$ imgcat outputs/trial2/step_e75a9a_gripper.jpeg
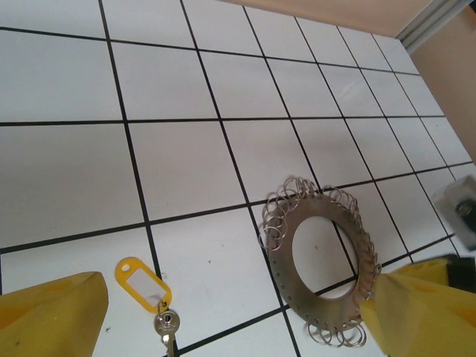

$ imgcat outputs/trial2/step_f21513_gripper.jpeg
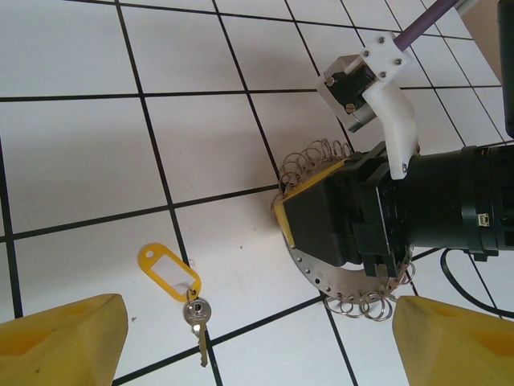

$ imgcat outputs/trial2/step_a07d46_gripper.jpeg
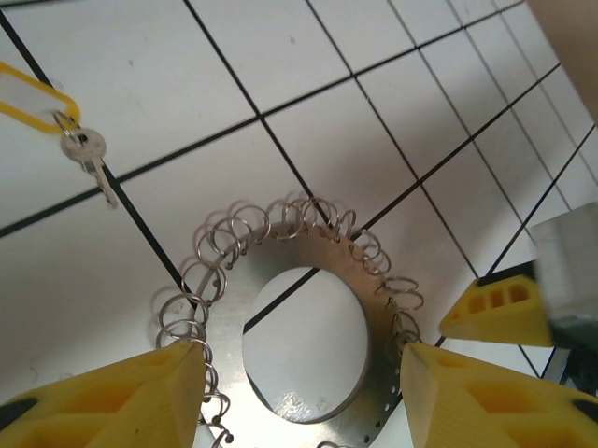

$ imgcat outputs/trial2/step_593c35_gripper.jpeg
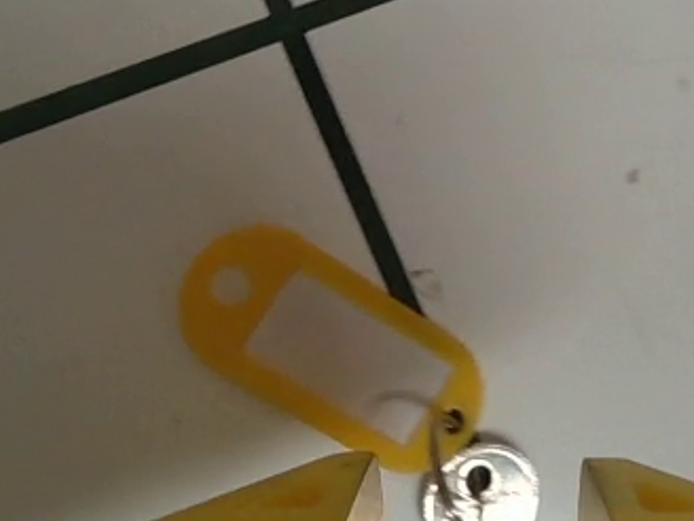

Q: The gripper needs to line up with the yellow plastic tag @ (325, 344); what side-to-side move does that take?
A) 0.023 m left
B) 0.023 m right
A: A
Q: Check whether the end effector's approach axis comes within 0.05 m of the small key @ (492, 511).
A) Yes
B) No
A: A
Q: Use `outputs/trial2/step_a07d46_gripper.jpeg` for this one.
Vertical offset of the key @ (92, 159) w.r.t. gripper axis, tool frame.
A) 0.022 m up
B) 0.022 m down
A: A
